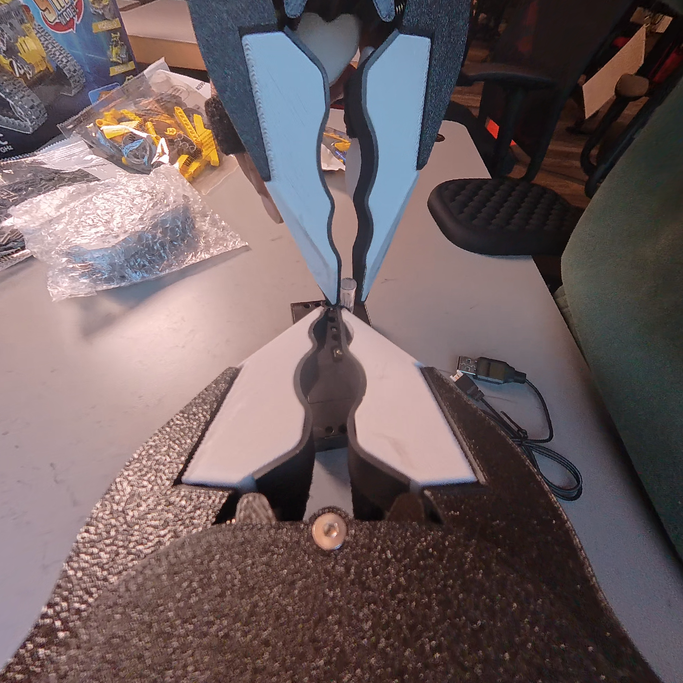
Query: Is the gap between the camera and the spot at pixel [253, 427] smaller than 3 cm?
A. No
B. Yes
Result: A.
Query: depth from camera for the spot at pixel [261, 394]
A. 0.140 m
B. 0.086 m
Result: B.
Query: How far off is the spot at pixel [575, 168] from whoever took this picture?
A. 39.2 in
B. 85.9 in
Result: B.
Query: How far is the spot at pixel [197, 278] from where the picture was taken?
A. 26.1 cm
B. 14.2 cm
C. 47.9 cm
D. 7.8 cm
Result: A.
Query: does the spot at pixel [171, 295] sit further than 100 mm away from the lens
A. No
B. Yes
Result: B.
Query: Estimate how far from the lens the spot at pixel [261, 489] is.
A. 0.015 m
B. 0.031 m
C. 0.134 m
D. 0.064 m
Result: D.
